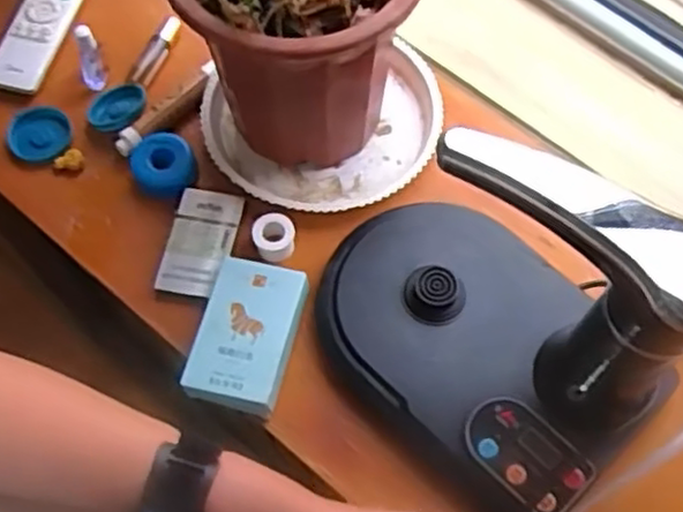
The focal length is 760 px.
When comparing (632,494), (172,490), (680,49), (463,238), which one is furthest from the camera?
(680,49)

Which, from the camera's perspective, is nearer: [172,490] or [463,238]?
[172,490]

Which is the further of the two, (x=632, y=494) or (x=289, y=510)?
(x=632, y=494)

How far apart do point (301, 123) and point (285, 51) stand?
0.508 ft

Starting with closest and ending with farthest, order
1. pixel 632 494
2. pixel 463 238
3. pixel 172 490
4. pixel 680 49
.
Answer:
pixel 172 490 → pixel 632 494 → pixel 463 238 → pixel 680 49

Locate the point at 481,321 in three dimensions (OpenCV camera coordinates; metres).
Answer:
(0.111, 0.052, 0.591)

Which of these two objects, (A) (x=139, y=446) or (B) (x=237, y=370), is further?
(B) (x=237, y=370)

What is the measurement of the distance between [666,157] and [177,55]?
1.529 ft

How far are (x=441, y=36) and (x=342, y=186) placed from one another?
0.575 ft

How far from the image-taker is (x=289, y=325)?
600 millimetres

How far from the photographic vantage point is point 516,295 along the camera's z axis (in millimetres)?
601

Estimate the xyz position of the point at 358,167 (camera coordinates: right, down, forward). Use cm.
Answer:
(1.7, -7.7, 69.6)

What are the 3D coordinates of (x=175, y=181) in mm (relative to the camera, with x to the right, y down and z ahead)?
(-142, -62, 681)

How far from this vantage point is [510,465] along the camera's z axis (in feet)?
1.759

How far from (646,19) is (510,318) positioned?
0.357 m

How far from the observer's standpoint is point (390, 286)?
0.607 m

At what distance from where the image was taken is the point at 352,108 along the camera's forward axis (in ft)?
2.222

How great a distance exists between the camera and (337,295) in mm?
606

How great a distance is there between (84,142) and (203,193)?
0.129m

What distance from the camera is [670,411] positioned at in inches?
22.55

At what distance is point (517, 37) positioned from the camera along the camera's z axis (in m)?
0.741

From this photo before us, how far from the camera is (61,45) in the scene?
75.3 centimetres

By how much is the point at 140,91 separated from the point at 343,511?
0.445 m
